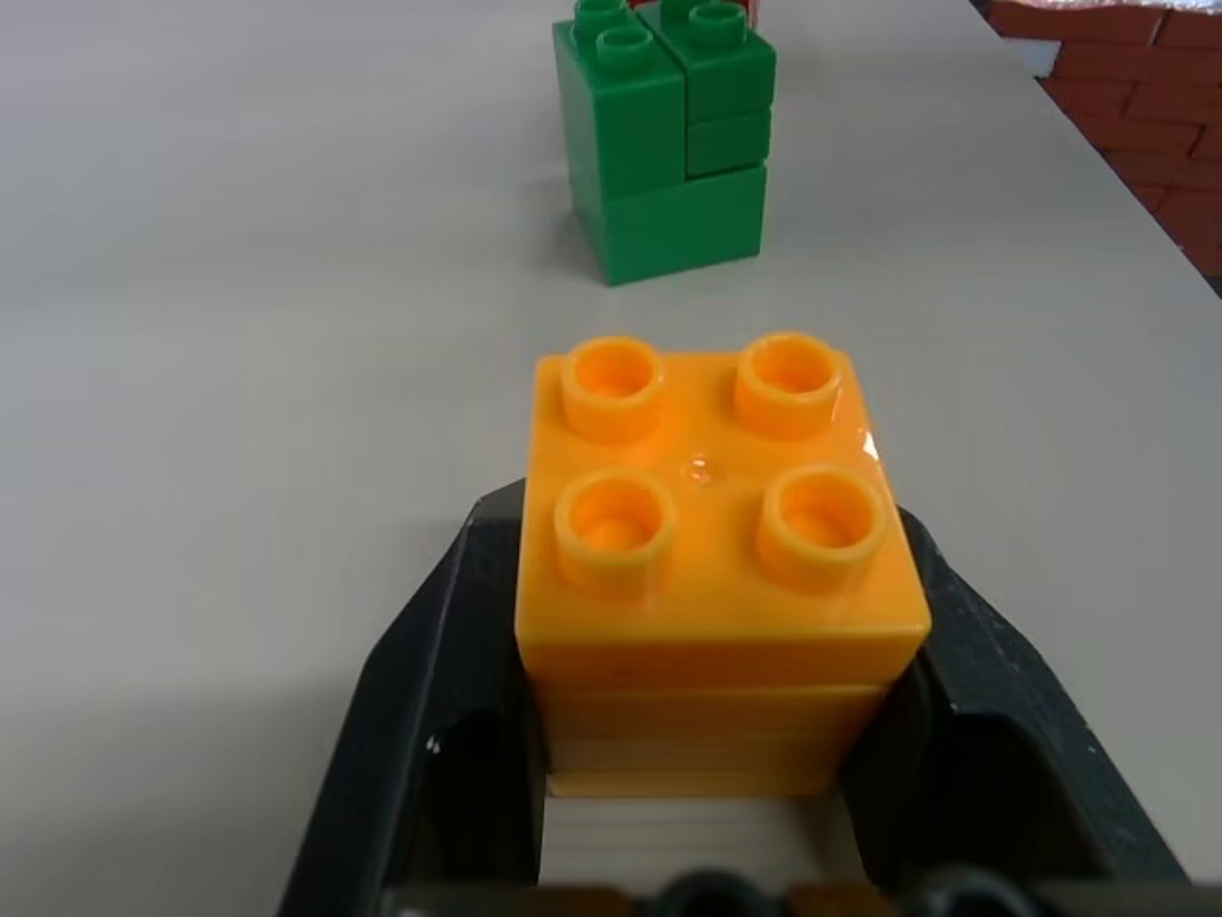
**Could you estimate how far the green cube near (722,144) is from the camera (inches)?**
5.0 inches.

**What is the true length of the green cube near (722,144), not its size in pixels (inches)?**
0.6 inches.

